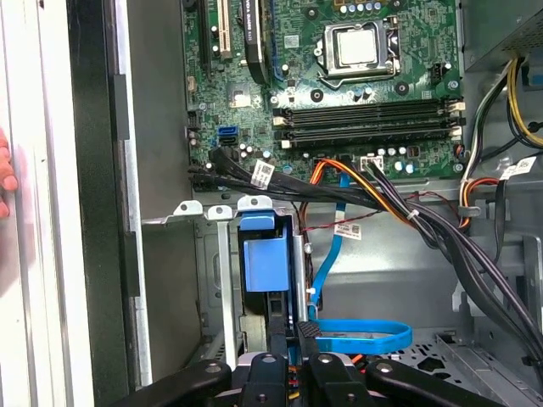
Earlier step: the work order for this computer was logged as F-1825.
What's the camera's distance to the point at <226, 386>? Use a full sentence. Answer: In this image, the depth of the point at <226, 386> is roughly 10.2 centimeters.
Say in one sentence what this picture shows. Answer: It shows the inside of an open desktop computer case, with a green motherboard, bundles of cables and a dark gripper reaching in from the bottom.
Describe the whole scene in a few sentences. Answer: An open metal computer case fills most of the view, with a green motherboard at the top and black, orange and yellow cables running across the middle. Blue plastic parts and a blue cable sit near the center, just above a black gripper at the bottom edge. Part of someone's fingers shows at the left edge.
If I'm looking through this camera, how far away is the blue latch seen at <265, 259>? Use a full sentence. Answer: The image puts the blue latch seen at <265, 259> at a depth of 16.9 centimeters.
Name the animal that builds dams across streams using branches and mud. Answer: The beaver
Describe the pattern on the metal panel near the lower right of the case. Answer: It is perforated with many small holes.
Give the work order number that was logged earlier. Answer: F-1825
